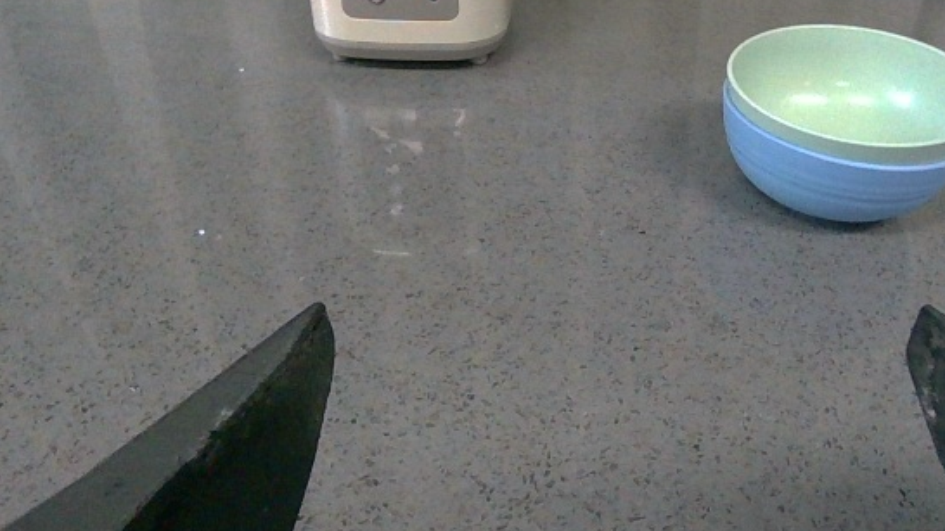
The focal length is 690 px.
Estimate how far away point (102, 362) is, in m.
0.277
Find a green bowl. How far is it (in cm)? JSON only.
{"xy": [845, 92], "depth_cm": 42.5}
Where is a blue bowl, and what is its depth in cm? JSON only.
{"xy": [824, 187], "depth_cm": 33.8}
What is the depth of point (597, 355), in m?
0.289
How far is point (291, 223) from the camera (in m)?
0.361
